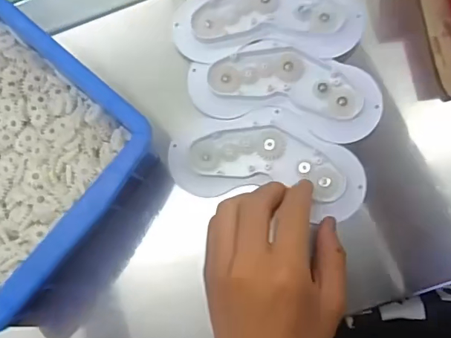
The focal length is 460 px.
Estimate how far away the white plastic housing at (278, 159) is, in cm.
35.7
